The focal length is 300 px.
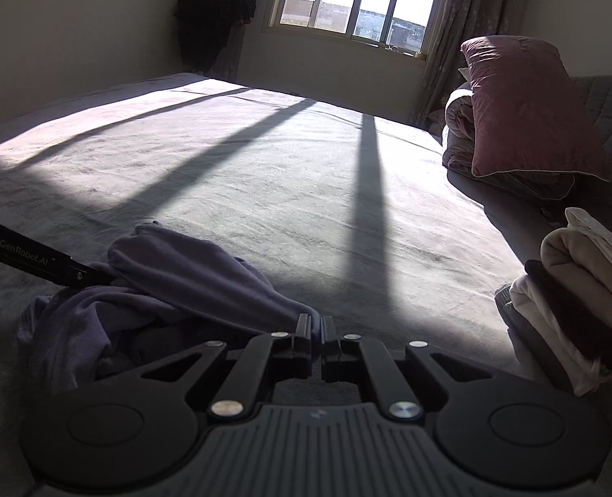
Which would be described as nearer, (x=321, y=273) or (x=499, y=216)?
(x=321, y=273)

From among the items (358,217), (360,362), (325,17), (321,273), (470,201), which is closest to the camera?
(360,362)

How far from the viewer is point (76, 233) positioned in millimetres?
280

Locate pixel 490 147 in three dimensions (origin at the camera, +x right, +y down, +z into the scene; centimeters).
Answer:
(48.7, -26.9, 66.4)

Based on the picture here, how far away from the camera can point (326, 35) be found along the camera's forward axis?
2.075 meters

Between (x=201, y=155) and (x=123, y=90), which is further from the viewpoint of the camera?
(x=123, y=90)

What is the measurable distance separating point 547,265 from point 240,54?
279.8 cm

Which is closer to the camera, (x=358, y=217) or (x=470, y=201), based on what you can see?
(x=358, y=217)

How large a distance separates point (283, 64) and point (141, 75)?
119.5cm

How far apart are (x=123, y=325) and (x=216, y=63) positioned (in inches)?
103.93

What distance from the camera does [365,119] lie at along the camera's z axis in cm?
125.0

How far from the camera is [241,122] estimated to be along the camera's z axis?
2.545 ft

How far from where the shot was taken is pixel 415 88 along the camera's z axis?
209.8cm

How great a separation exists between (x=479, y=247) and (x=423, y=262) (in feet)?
0.477

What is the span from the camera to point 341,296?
0.292 meters

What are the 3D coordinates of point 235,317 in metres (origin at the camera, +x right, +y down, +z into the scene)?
(-0.038, 0.037, 0.158)

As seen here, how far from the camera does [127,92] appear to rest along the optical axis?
1.004 metres

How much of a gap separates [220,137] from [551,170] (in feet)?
2.691

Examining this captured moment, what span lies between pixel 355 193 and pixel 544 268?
32.8 cm

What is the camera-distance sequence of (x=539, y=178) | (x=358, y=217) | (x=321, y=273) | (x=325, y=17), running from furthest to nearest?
(x=325, y=17), (x=539, y=178), (x=358, y=217), (x=321, y=273)

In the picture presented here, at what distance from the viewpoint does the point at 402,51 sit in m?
2.035

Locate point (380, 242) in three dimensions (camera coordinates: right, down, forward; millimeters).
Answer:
(99, -8, 397)

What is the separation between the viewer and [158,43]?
1742 millimetres
